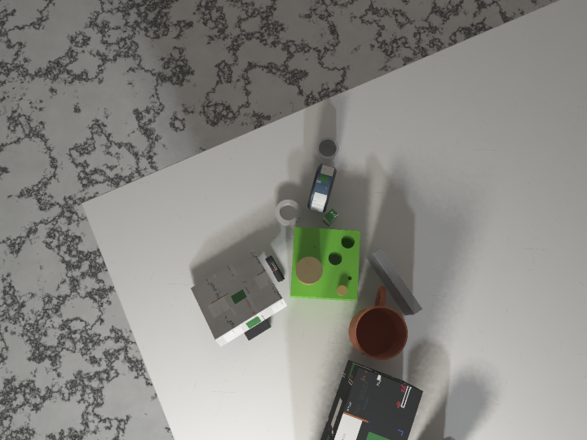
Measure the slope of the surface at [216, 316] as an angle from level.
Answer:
approx. 33°
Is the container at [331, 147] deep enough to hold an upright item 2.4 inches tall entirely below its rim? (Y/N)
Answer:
N
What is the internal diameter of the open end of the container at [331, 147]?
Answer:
approx. 1.3 inches
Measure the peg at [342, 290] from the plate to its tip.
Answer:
approx. 0.5 inches
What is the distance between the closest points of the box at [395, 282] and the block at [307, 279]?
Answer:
approx. 0.8 inches
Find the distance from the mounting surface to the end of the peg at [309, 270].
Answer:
approx. 1.6 inches
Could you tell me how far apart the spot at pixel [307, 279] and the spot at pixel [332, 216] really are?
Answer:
approx. 5.3 inches
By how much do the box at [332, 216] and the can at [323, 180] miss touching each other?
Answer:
approx. 0.2 inches
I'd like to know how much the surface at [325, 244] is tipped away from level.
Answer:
approx. 0°
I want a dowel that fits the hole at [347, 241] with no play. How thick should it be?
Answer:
approx. 0.9 inches
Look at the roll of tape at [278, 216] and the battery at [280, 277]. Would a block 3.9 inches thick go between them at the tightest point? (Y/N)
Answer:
N
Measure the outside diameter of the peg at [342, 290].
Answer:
approx. 0.7 inches
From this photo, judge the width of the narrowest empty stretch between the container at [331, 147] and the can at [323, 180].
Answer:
approx. 0.6 inches
